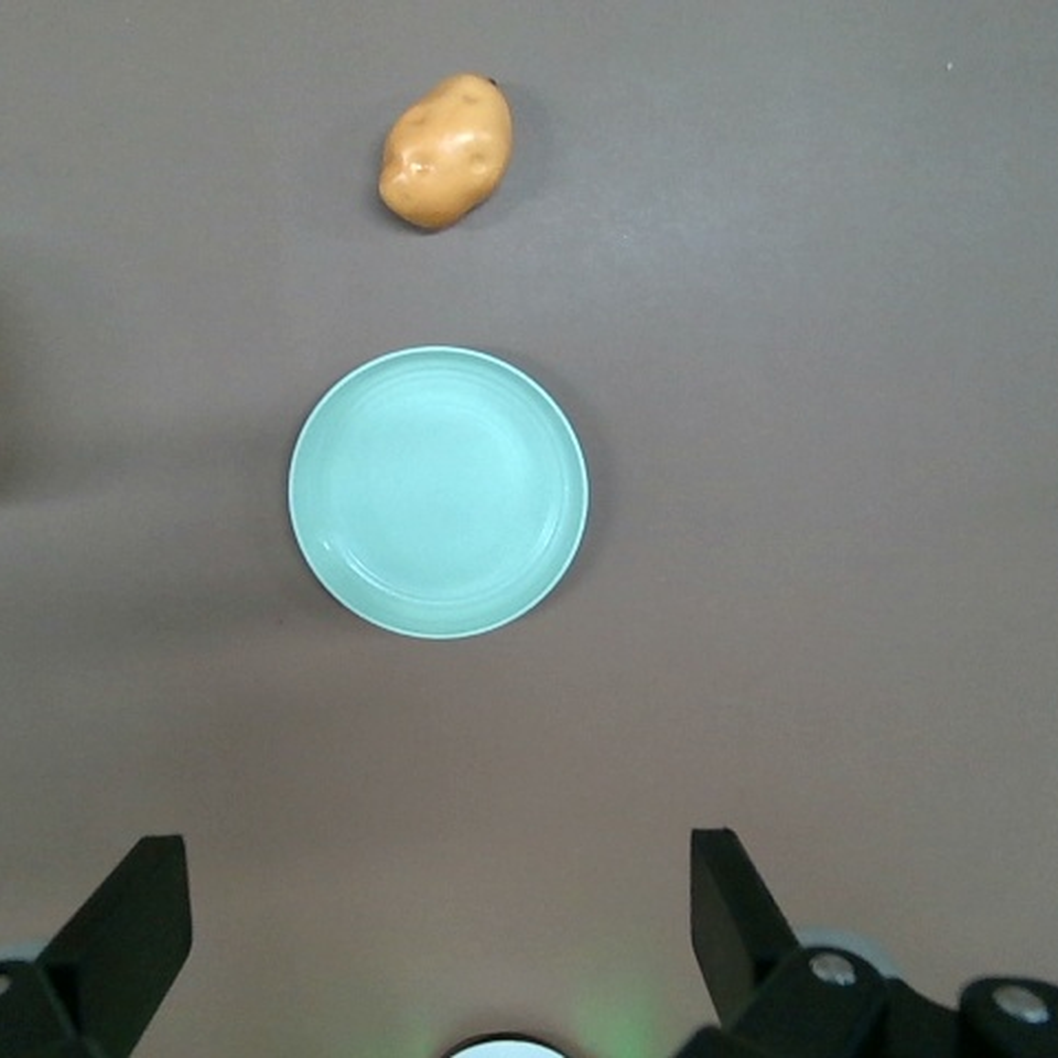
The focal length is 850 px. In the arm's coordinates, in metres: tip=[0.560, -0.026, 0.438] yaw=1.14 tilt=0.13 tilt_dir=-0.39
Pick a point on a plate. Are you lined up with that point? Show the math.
Plate: at (439, 483)
Going straight down, the gripper lands at: (485, 447)
Offset right in the image ≈ -0.031 m
Offset up in the image ≈ -0.023 m
Image right, in the arm's axes = (cos(yaw), sin(yaw)) = (cos(1.14), sin(1.14)) = (0.418, 0.909)
Image up, in the arm's axes = (-sin(yaw), cos(yaw)) = (-0.909, 0.418)
Move = offset right × image right + offset up × image up = -0.031 × (0.418, 0.909) + (-0.023) × (-0.909, 0.418) = (0.008, -0.038) m
Target = tip + move = (0.560, -0.026) + (0.008, -0.038) = (0.568, -0.064) m
Distance to move = √(0.008² + (-0.038)²) = 0.039 m
Lined up (within 0.02 m)? 0.039 ≥ 0.02, so no
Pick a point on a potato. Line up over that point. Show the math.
Potato: at (450, 144)
Going straight down, the gripper lands at: (485, 447)
Offset right in the image ≈ -0.014 m
Offset up in the image ≈ 0.183 m
Image right, in the arm's axes = (cos(yaw), sin(yaw)) = (cos(1.14), sin(1.14)) = (0.418, 0.909)
Image up, in the arm's axes = (-sin(yaw), cos(yaw)) = (-0.909, 0.418)
Move = offset right × image right + offset up × image up = -0.014 × (0.418, 0.909) + 0.183 × (-0.909, 0.418) = (-0.172, 0.064) m
Target = tip + move = (0.560, -0.026) + (-0.172, 0.064) = (0.388, 0.038) m
Distance to move = √((-0.172)² + 0.064²) = 0.184 m
Lined up already (within 0.02 m)? 0.184 ≥ 0.02, so no
